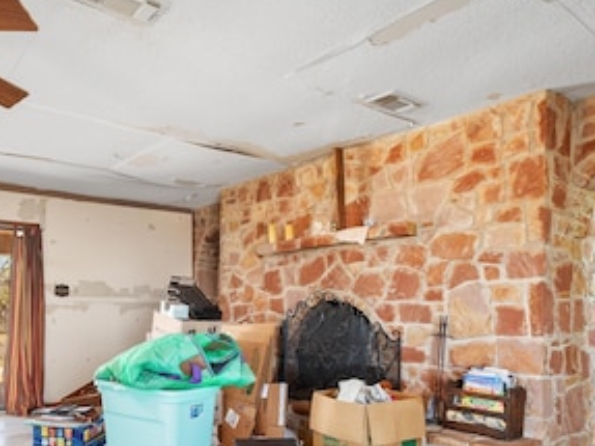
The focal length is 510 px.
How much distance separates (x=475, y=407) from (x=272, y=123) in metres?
2.35

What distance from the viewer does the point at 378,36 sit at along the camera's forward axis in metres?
2.71

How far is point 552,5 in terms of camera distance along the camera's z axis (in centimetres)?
256

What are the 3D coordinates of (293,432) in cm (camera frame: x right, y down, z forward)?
(-5, 178, 415)

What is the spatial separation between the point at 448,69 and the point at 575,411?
234cm

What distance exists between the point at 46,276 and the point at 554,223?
4.88 m

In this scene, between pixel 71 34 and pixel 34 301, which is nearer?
pixel 71 34

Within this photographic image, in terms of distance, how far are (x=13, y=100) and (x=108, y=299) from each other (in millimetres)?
4011

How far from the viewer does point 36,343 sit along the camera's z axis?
202 inches

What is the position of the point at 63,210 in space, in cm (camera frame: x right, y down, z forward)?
(-276, -13, 572)

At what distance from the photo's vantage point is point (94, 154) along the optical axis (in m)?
4.39

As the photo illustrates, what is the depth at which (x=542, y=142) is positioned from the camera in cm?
346

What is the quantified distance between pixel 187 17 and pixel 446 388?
2777 millimetres

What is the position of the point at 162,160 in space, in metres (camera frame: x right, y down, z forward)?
(-1.25, -0.54, 4.64)

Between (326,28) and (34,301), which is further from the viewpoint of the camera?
(34,301)

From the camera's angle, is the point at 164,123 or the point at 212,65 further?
the point at 164,123

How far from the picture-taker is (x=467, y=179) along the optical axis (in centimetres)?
377

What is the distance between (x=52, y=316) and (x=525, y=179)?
15.8ft

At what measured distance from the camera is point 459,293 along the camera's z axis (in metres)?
3.68

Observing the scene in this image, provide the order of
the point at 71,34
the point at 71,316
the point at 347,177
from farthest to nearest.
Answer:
the point at 71,316
the point at 347,177
the point at 71,34

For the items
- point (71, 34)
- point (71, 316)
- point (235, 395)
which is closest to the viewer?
point (71, 34)

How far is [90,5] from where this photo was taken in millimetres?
2267

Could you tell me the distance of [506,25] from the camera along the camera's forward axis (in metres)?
2.70
